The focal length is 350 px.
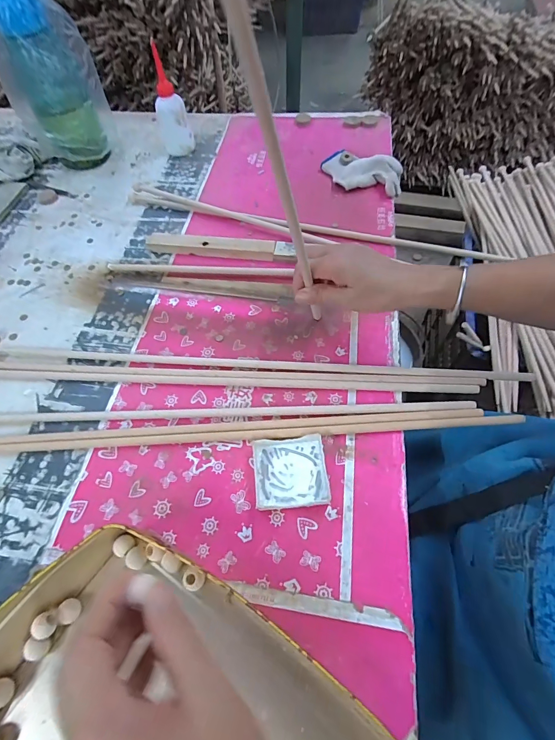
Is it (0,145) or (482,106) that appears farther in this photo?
(482,106)

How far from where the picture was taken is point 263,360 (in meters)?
0.46

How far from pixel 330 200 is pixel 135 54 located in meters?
0.95

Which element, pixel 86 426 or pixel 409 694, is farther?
pixel 86 426

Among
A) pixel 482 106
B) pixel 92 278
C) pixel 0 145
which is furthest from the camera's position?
pixel 482 106

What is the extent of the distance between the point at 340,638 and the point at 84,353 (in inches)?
17.41

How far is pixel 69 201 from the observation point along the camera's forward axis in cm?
66.7

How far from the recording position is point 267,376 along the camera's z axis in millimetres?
444

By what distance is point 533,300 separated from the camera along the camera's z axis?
1.146ft

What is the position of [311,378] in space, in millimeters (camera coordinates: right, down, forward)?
(42, 10, 441)

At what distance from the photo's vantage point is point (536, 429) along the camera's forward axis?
1.322ft

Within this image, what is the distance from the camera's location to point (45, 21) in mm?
542

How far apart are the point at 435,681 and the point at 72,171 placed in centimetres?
98.6

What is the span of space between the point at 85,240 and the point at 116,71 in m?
0.90

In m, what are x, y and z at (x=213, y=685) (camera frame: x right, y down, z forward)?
(-0.033, 0.160, 0.181)

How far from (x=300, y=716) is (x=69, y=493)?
11.79 inches

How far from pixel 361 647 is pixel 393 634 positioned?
0.099 ft

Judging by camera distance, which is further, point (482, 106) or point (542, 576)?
point (482, 106)

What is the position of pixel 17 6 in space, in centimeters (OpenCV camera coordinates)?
(-39.1, -54.7, 51.9)

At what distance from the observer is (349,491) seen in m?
0.38

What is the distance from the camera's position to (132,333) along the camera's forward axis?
1.632 ft

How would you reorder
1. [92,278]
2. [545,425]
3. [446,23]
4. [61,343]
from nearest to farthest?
[545,425] < [61,343] < [92,278] < [446,23]

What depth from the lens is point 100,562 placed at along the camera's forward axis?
1.107 ft
